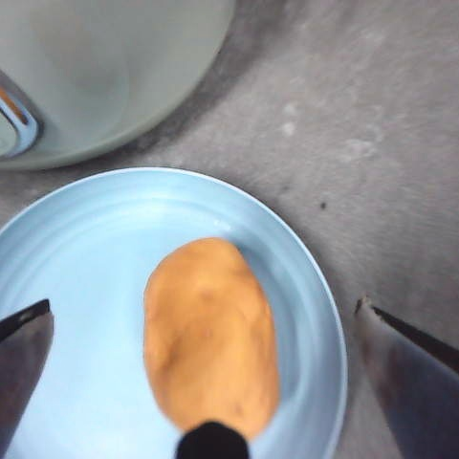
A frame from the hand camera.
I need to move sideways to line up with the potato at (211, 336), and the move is 0.3 cm to the right.
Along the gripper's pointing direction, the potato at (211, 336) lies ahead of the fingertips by 3.2 cm.
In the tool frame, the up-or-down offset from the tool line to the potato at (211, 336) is 3.2 cm down.
